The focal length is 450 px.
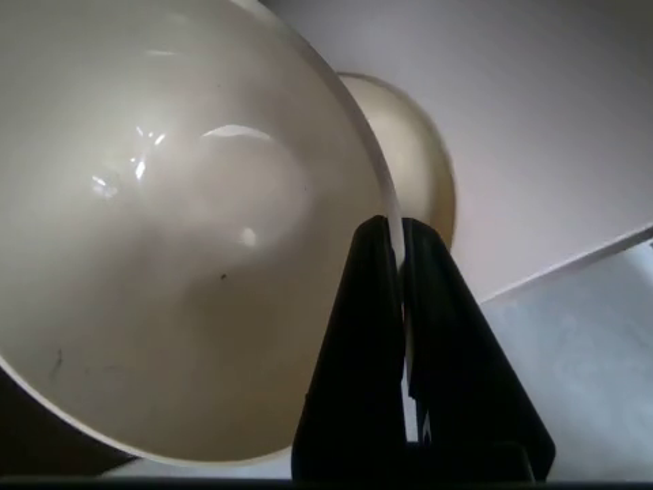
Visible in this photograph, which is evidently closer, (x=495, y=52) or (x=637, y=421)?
(x=495, y=52)

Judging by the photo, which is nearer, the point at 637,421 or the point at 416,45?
the point at 416,45

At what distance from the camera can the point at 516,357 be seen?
57.8 centimetres

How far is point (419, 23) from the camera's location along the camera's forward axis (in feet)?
0.79

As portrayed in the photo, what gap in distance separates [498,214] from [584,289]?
423mm

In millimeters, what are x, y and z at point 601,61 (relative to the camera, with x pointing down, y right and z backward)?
(-87, 131, -199)

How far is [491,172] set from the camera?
0.22 m

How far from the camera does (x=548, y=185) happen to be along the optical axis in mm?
206

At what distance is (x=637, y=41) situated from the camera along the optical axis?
0.637 feet

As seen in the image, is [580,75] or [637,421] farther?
[637,421]

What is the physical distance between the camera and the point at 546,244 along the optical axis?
0.20 meters

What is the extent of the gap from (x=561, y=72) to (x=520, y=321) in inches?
17.46

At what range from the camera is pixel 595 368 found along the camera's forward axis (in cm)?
53.5

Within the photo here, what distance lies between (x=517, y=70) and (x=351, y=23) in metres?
0.11

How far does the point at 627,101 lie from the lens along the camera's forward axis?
0.19m

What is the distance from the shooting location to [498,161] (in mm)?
216

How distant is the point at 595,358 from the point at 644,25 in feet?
1.52

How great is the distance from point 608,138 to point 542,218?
1.87 inches

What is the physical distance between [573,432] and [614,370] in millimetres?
94

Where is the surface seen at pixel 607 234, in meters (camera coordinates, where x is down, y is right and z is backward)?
(-0.005, 0.130, -0.194)

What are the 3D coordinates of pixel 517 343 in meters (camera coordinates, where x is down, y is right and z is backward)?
(0.133, 0.258, -0.579)
